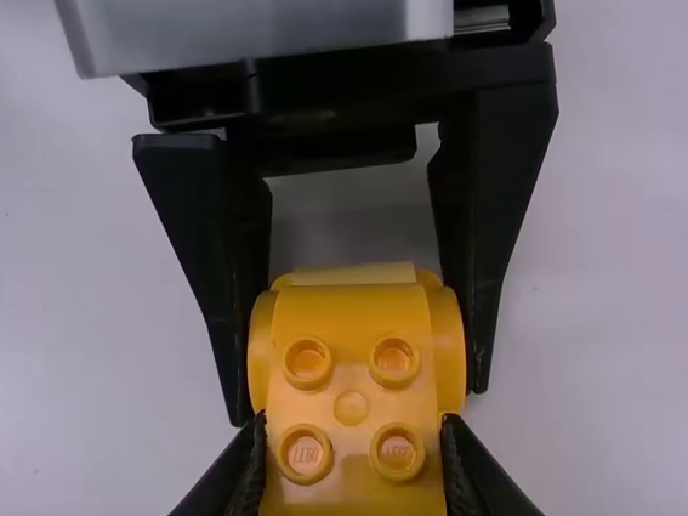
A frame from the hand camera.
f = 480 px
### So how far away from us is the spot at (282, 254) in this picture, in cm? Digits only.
16.3

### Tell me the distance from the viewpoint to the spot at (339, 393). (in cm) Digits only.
8.8

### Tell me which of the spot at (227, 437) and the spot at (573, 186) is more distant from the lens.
spot at (573, 186)

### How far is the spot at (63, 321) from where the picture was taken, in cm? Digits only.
15.8

